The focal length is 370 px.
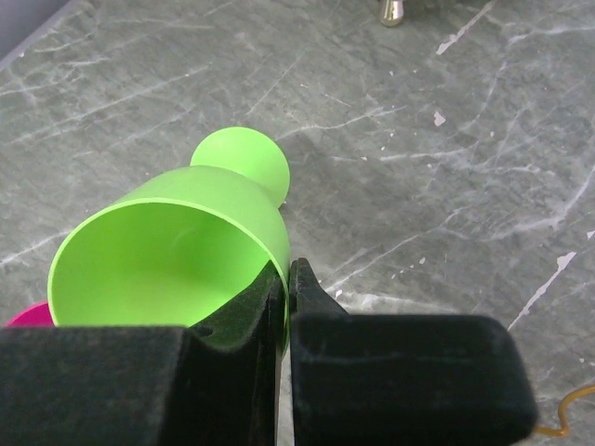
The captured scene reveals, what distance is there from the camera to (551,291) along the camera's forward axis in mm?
338

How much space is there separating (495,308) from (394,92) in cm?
22.3

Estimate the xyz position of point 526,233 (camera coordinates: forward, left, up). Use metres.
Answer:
(0.341, -0.209, -0.013)

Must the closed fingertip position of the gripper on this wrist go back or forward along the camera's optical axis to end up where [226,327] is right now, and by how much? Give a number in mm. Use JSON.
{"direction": "back", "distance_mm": 70}

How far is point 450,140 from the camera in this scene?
34.6 cm

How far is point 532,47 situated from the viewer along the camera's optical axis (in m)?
0.357

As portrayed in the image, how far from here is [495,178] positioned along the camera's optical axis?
1.131 ft

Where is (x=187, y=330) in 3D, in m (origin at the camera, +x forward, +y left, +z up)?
(0.035, 0.011, -0.011)

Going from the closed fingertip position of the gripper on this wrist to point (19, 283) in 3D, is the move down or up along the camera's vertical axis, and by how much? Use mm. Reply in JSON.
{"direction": "down", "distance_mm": 40}

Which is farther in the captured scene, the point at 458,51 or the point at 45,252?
the point at 458,51

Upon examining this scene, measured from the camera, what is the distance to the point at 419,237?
337mm

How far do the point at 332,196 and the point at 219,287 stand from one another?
0.177 meters

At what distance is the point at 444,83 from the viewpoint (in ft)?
1.150

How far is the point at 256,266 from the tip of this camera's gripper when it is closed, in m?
0.043

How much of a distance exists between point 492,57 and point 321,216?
23.1 centimetres

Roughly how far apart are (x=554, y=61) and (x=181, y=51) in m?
0.363

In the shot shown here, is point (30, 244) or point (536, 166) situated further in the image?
point (536, 166)

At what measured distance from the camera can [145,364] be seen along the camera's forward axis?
32 mm

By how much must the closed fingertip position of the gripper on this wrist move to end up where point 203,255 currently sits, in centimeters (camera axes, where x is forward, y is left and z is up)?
(3.3, 4.8, -0.1)

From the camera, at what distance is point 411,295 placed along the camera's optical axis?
332 millimetres

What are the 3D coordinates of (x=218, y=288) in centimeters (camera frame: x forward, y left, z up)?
(18.4, 4.4, -3.4)

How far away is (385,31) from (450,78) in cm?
7.8

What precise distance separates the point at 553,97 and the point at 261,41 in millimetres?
289

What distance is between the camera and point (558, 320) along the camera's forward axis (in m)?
0.336
